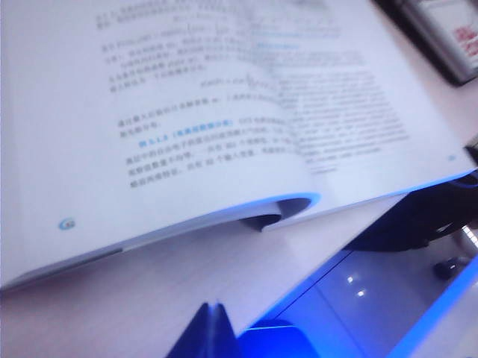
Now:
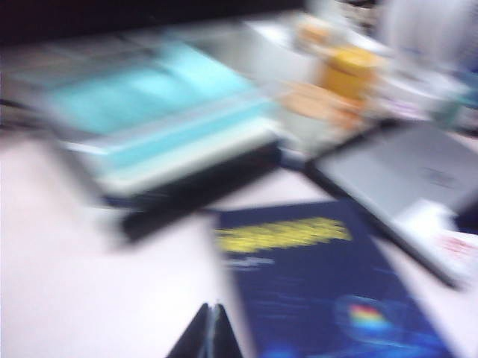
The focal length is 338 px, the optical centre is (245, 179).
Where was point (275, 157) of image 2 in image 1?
out of view
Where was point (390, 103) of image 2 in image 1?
out of view
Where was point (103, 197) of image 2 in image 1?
out of view
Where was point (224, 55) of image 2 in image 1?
out of view
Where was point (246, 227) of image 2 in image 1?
out of view
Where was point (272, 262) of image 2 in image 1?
out of view
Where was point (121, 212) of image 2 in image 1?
out of view
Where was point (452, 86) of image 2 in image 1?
out of view
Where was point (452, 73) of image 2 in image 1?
out of view
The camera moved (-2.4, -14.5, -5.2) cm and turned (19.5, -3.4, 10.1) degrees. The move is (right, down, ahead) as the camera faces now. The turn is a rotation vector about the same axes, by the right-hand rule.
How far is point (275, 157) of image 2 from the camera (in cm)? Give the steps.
Match in image 1: out of view, so can't triangulate
Estimated depth ≈ 49.0 cm
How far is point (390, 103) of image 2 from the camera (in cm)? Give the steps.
Match in image 1: out of view, so can't triangulate
Estimated depth ≈ 68.4 cm
